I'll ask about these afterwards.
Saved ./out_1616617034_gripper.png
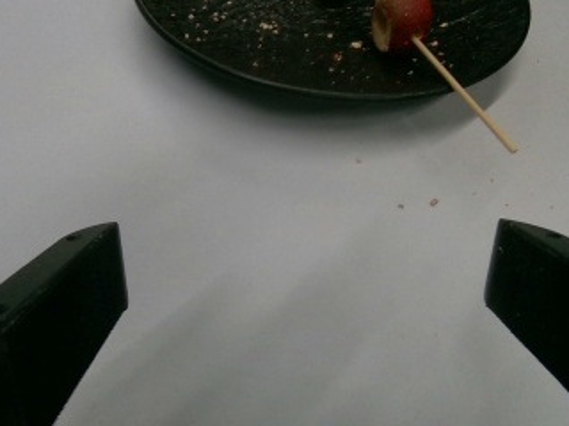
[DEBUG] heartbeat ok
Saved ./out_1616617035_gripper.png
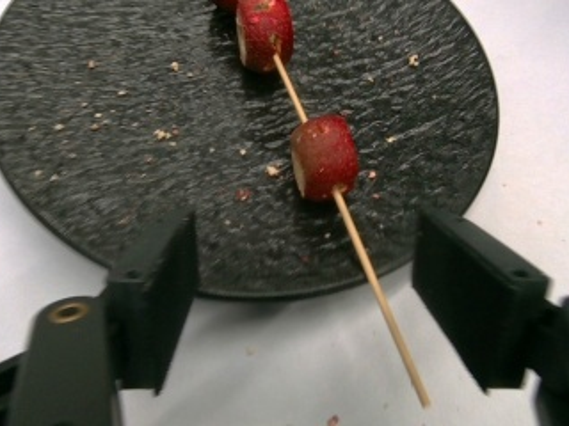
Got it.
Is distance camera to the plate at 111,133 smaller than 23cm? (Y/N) Y
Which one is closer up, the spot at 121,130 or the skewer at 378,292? The skewer at 378,292
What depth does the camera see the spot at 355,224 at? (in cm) 13.7cm
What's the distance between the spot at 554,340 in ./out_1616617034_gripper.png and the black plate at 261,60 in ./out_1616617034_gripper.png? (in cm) 14.4cm
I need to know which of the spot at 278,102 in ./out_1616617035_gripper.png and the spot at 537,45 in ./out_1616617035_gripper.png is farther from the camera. The spot at 537,45 in ./out_1616617035_gripper.png
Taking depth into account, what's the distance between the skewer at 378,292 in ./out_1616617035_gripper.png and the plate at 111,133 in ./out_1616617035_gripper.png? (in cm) 11.2cm
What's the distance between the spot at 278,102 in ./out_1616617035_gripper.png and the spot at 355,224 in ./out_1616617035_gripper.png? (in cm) 6.6cm
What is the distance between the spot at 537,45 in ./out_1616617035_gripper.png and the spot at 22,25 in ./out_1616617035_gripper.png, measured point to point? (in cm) 25.9cm
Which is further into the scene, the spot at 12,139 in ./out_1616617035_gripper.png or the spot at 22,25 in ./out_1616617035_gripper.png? The spot at 22,25 in ./out_1616617035_gripper.png
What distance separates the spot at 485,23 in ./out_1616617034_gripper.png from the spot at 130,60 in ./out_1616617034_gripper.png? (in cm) 18.1cm
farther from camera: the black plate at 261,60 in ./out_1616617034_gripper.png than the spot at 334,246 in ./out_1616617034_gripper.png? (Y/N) Y
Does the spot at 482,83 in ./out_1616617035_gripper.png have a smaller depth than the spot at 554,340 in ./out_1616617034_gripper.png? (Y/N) N
